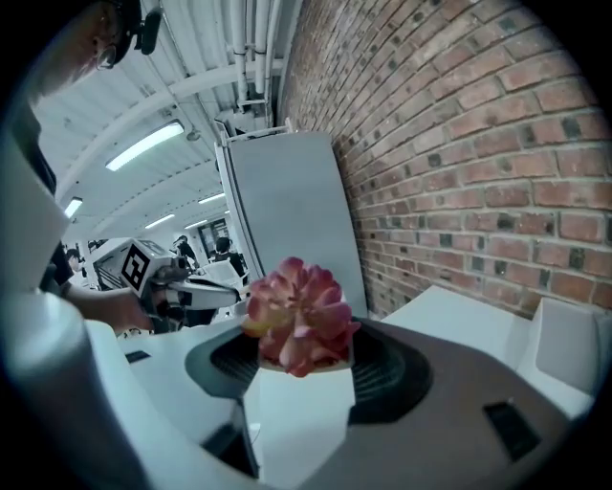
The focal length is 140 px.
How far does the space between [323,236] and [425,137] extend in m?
0.555

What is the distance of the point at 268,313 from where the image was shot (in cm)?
7.1

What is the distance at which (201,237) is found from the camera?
4.222 m

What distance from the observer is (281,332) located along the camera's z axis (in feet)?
0.222

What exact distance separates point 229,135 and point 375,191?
2.269m

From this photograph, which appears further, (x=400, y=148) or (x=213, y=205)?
(x=213, y=205)

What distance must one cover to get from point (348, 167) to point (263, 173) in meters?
0.438

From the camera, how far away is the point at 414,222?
1.438 ft

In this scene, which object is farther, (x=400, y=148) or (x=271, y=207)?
(x=271, y=207)

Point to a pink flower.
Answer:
[297, 317]

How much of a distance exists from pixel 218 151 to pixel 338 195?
0.602m

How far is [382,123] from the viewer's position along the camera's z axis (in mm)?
399

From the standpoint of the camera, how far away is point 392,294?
0.659 meters

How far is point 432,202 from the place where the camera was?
348mm

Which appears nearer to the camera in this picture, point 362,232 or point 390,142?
point 390,142

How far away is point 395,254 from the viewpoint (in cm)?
57.5

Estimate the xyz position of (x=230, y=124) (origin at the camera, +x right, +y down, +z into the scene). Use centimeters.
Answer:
(-103.2, -162.9, 146.0)

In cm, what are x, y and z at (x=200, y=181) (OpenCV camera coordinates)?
(-280.9, -169.2, 307.0)

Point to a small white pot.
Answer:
(301, 412)
